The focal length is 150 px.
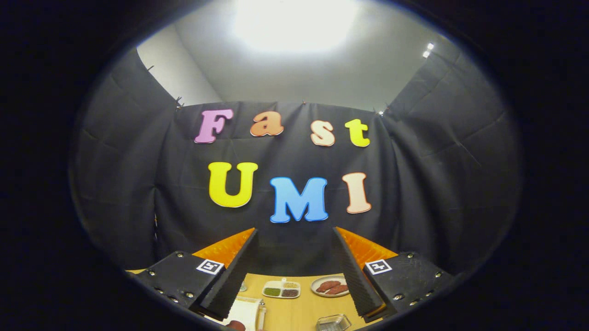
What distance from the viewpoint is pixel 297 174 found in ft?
2.91

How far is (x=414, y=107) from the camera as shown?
70.3cm

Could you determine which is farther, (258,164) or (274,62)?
(274,62)

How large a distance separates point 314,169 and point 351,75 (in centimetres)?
208.1

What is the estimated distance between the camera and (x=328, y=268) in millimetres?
688

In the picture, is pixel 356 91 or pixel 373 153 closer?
pixel 373 153

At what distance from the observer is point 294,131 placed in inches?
39.46

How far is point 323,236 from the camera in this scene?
2.512 feet

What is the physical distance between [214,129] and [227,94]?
2.01 m

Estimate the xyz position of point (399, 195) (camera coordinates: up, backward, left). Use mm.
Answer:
(-187, -849, -681)

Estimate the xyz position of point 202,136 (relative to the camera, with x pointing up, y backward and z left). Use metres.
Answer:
(0.284, -0.877, 0.674)

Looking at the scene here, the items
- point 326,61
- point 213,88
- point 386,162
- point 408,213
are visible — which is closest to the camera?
point 408,213

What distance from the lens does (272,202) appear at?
80.4 cm

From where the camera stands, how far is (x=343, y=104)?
2384 millimetres

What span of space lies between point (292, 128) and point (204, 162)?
0.64m

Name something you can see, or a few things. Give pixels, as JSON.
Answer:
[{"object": "wooden bench", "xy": [294, 312]}, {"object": "clear dish", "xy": [333, 322]}, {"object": "plate", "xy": [329, 286]}, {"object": "divided tray", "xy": [281, 289]}]

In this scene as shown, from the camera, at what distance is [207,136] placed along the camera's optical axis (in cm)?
88.5

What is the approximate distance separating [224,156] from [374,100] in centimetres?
271.9
